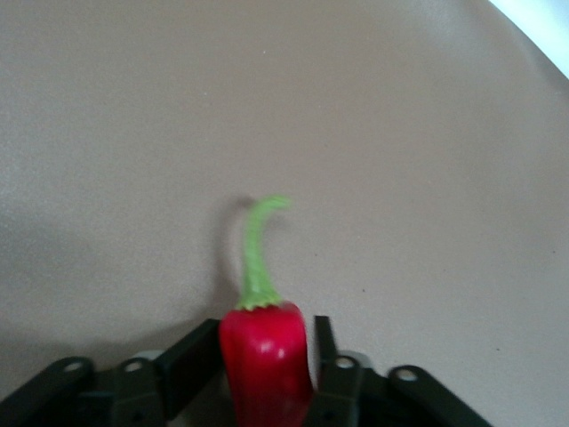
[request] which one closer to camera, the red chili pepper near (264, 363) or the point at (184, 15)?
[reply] the red chili pepper near (264, 363)
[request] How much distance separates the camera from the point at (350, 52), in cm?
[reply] 21.5 centimetres
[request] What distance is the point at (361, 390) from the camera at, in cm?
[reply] 10.5 centimetres
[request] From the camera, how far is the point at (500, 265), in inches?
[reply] 9.4 inches
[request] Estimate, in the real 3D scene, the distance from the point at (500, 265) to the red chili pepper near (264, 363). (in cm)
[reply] 19.9 centimetres
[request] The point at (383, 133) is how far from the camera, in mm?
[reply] 214 millimetres
